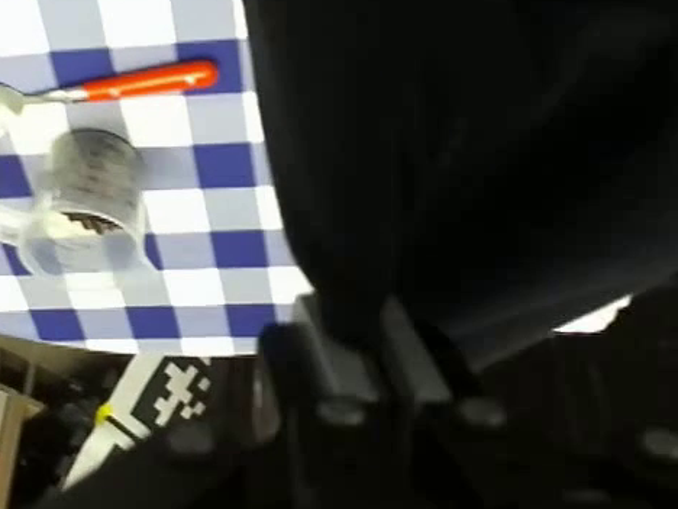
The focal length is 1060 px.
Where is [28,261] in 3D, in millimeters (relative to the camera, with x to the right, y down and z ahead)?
(-225, 5, 749)

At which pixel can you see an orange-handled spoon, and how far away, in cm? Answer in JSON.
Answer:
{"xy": [149, 80], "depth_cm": 67.5}

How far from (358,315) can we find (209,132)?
0.577m

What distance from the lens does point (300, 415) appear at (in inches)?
5.21

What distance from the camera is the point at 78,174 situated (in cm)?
68.4

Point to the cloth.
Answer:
(612, 13)

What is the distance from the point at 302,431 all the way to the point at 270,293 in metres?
0.732

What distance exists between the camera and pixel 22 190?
2.443ft

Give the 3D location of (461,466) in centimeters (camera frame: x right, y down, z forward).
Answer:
(1.3, 2.4, 12.6)

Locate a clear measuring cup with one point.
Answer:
(93,202)

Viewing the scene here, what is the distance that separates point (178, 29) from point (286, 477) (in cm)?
56.2

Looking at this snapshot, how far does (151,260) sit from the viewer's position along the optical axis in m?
0.822

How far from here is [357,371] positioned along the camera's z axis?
5.81 inches

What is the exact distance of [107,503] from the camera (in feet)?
0.353

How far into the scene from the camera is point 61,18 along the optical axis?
2.110ft

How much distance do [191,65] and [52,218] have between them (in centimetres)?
14.8

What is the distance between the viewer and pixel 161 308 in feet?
2.845
